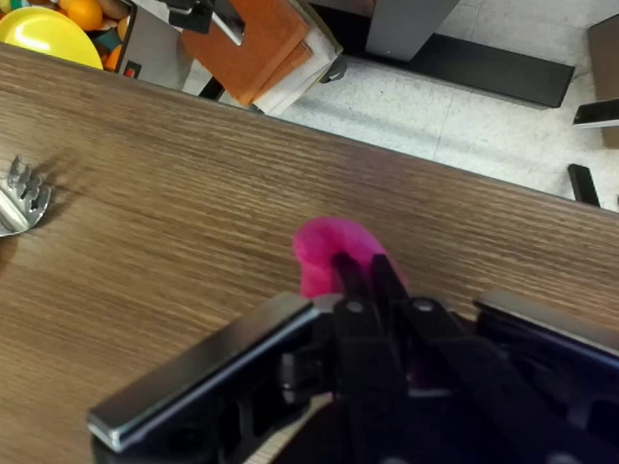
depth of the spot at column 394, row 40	70.6 centimetres.
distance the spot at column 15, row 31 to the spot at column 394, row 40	55.6 centimetres.
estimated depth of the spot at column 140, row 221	22.8 centimetres.
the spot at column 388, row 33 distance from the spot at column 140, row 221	56.0 centimetres.
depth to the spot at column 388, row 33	67.6 centimetres.
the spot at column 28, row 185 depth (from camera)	22.5 centimetres.
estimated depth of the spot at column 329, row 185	21.7 centimetres.
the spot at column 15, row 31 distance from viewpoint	67.4 centimetres.
